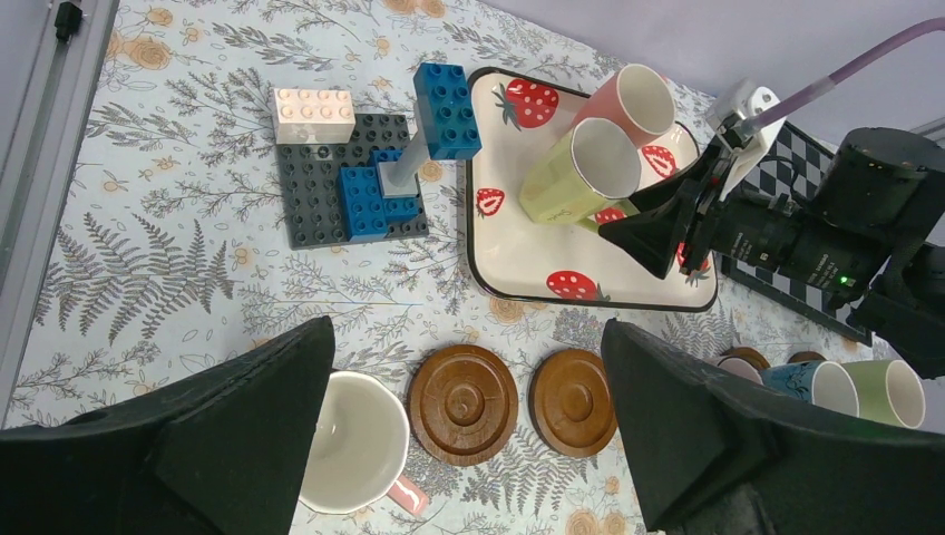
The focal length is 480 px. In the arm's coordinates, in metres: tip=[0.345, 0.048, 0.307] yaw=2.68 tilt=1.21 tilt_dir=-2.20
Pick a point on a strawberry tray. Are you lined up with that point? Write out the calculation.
Strawberry tray: pixel (536, 262)
Going straight down, the gripper lands at: (354, 375)
Gap right in the picture ≈ 0.208 m
Gap up in the picture ≈ 0.137 m
Picture right, in the arm's axes = (cos(yaw), sin(yaw)) = (cos(2.68), sin(2.68)) = (-0.895, 0.445)
Picture up, in the arm's axes = (-sin(yaw), cos(yaw)) = (-0.445, -0.895)
Move = gap right × picture right + gap up × picture up = 0.208 × (-0.895, 0.445) + 0.137 × (-0.445, -0.895) = (-0.247, -0.030) m
Goal = tip + move = (0.345, 0.048) + (-0.247, -0.030) = (0.098, 0.018) m
Distance to move = √((-0.247)² + (-0.030)²) = 0.249 m
Lined up (within 0.02 m)? 0.249 ≥ 0.02, so no
